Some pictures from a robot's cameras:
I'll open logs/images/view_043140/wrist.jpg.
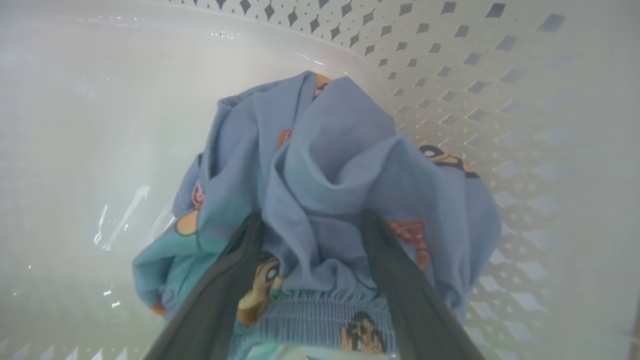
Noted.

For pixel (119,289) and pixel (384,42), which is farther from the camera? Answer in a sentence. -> Pixel (119,289) is the more distant one.
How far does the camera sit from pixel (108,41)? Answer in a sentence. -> The depth is 4.9 in.
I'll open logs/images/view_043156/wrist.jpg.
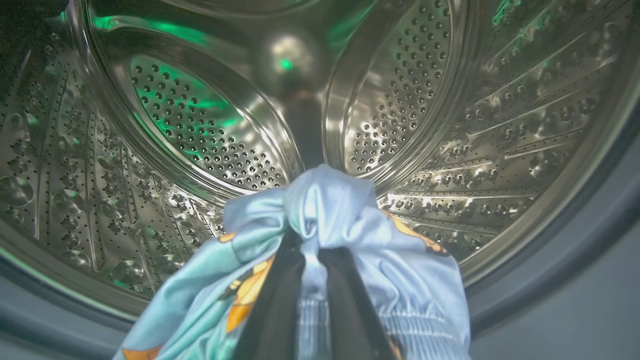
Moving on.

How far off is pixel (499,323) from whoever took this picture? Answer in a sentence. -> It's roughly 5.1 in from the lens.
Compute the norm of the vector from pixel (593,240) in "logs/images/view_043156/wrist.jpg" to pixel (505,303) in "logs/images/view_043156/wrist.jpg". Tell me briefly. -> Estimated: 2.1 in.
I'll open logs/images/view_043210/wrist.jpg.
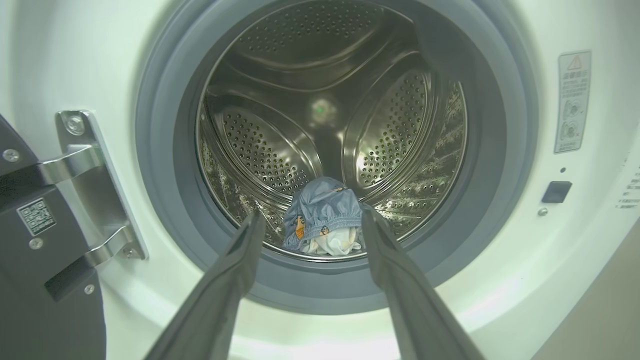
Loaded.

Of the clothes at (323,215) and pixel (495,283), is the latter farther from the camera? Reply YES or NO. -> NO
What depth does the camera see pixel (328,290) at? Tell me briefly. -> Close to 11.2 in.
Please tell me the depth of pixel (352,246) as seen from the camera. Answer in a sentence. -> I'd estimate 14.1 in.
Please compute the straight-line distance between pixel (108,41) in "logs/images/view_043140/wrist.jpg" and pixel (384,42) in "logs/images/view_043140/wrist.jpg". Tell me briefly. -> ~5.6 in
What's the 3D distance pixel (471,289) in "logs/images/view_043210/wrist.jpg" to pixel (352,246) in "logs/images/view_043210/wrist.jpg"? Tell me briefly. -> 6.0 in or so.
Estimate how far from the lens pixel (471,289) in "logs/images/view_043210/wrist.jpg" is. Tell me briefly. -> Approximately 10.8 in.
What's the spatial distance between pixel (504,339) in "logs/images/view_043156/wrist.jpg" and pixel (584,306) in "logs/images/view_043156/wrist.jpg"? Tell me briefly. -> Around 1.6 in.
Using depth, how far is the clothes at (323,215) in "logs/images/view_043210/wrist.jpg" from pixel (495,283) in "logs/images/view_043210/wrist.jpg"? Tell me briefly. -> Close to 8.7 in.
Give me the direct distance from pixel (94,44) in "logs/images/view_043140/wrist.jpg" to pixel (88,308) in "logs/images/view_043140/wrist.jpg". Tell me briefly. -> Looks like 5.8 in.
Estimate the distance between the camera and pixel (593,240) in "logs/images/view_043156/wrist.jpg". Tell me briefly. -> Somewhere near 4.2 in.
